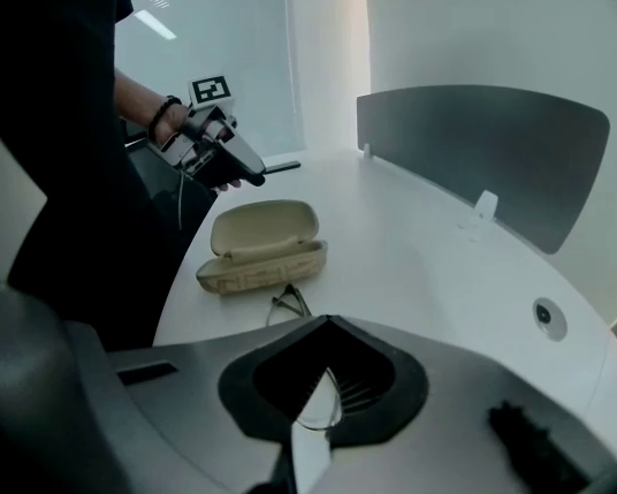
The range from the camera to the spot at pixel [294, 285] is 22 cm.
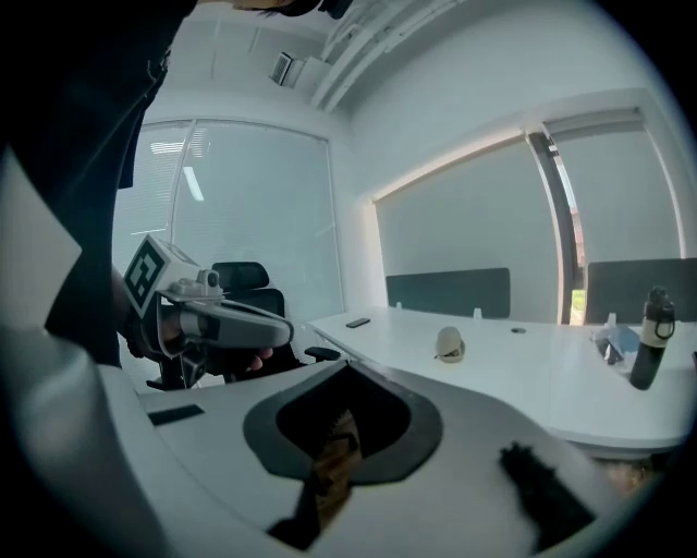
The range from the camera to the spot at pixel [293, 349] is 109 cm.
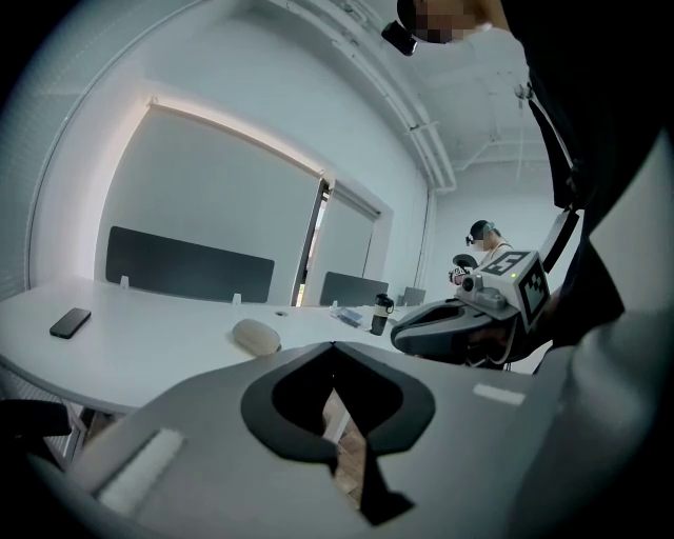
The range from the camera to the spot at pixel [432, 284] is 246 cm.
